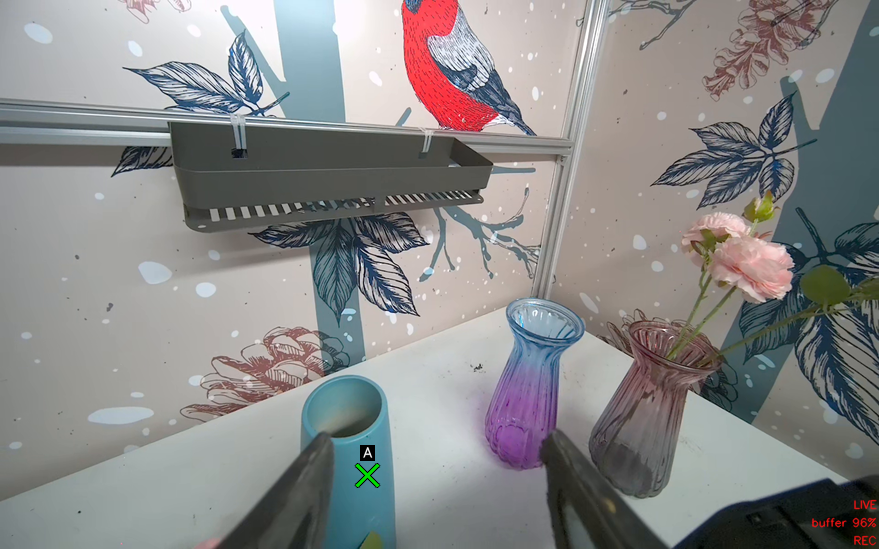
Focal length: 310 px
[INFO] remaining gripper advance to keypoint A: 99 mm
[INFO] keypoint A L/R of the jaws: Left
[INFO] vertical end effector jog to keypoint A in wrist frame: Down: 175 mm
